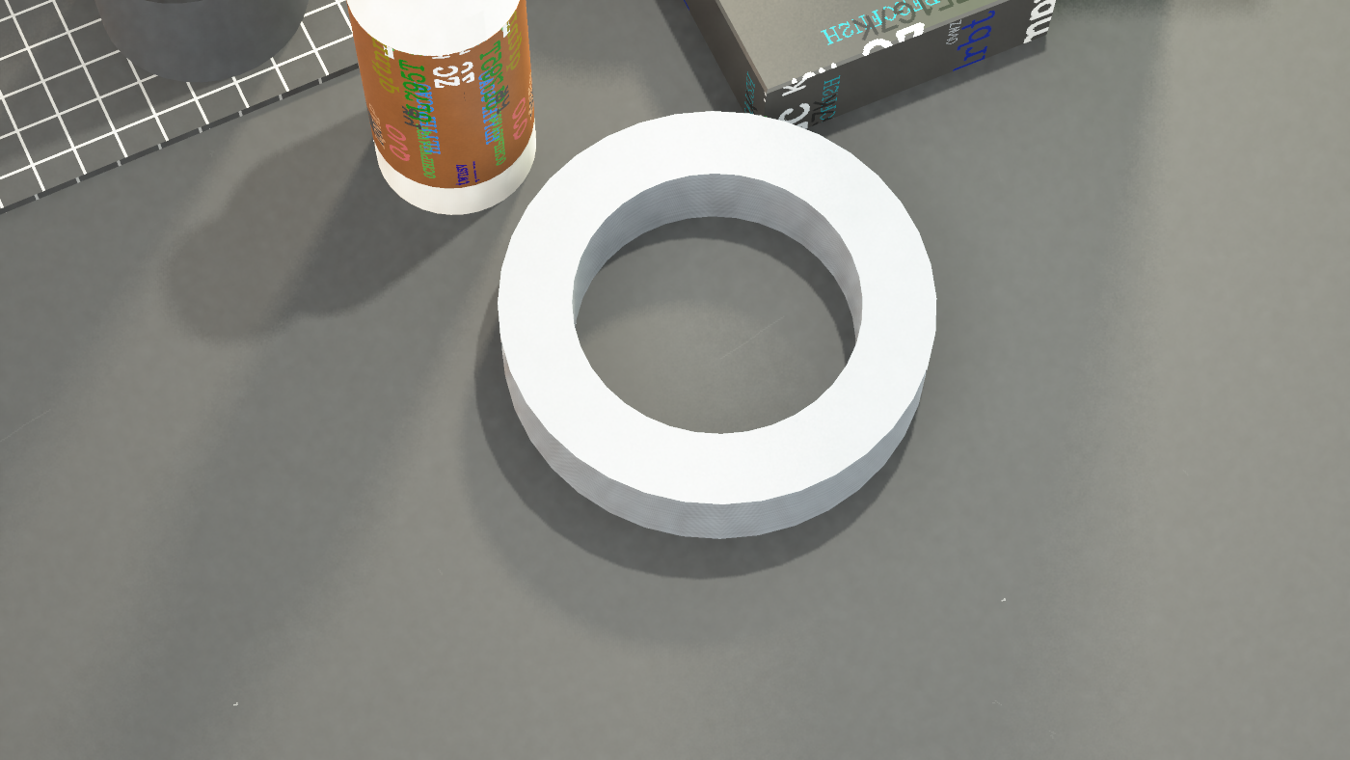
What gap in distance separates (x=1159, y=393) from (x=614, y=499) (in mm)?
150

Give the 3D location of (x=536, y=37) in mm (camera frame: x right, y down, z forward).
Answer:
(-40, -98, 717)

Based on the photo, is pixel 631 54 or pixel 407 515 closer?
pixel 407 515

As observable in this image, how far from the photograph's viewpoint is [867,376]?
64.7 cm

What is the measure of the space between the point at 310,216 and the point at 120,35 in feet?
0.244

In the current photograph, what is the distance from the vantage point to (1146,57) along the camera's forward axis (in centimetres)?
71.6

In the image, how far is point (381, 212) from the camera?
27.26 inches

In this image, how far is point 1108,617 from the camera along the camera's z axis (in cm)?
64.5

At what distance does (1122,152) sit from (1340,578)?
13.5 cm

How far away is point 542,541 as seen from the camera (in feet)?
2.140

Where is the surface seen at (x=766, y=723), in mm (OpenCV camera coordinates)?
(23, 87, 632)

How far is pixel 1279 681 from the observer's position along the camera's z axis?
63.8 centimetres

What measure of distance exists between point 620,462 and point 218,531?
10.8 centimetres

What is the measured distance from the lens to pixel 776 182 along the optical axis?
67.0 cm

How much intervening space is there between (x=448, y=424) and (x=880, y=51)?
15.5 cm

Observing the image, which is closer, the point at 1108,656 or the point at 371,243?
the point at 1108,656

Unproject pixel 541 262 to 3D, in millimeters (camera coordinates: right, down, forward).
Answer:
(-35, -31, 659)

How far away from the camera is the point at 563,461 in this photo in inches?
25.50

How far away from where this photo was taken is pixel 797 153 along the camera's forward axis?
0.674 meters

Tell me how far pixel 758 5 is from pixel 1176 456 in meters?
0.167
